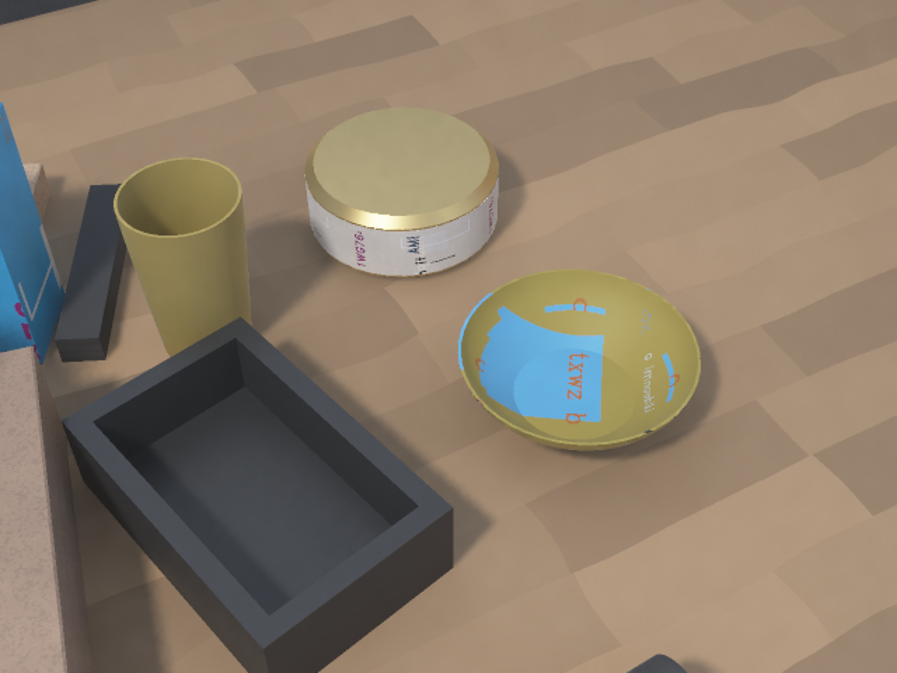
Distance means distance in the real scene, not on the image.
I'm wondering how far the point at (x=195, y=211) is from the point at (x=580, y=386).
6.6 in.
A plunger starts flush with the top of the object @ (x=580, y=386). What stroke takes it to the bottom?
0.9 in.
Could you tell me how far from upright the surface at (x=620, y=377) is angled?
89 deg.
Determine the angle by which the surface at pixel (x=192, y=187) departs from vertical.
3 deg.
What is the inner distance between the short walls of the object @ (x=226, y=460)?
4.1 in.
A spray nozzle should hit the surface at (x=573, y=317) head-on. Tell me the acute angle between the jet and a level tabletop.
47 deg.
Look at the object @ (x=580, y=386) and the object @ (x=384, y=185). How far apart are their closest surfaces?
1.6 in.
